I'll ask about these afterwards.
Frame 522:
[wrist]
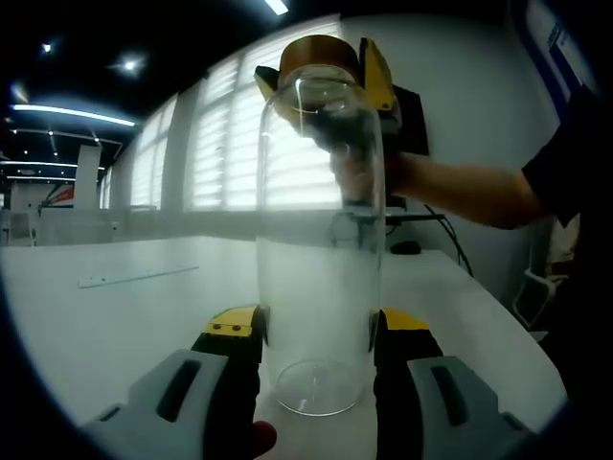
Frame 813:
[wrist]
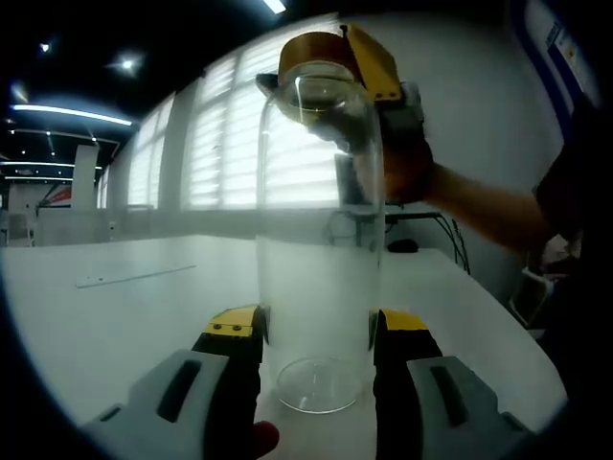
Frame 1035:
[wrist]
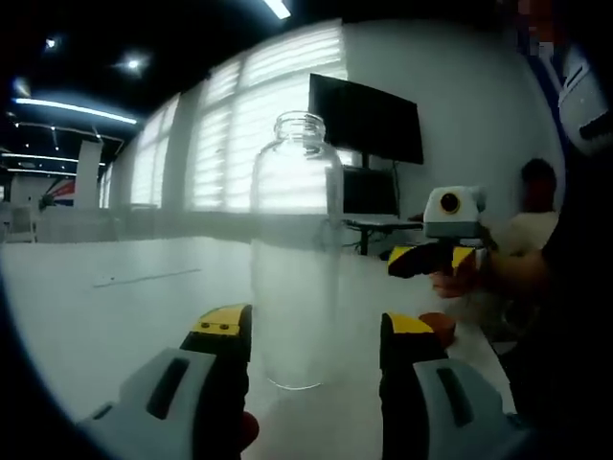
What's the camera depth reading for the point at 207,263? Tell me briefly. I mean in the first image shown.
Close to 0.45 metres.
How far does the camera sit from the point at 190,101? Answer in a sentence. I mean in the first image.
It's about 1.93 metres away.
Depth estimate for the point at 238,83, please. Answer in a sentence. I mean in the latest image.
That's 1.67 metres.
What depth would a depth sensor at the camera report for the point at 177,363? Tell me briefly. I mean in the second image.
0.05 metres.
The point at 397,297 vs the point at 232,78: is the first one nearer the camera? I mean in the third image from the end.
yes
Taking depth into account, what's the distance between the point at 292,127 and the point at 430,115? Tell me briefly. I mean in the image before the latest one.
1.26 metres
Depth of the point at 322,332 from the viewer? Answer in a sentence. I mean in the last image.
I'd estimate 0.13 metres.
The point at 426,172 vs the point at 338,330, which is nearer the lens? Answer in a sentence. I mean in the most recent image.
That's the point at 338,330.
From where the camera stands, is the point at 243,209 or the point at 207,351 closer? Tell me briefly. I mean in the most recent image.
the point at 207,351
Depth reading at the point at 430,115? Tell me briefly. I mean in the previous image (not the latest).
0.92 metres.
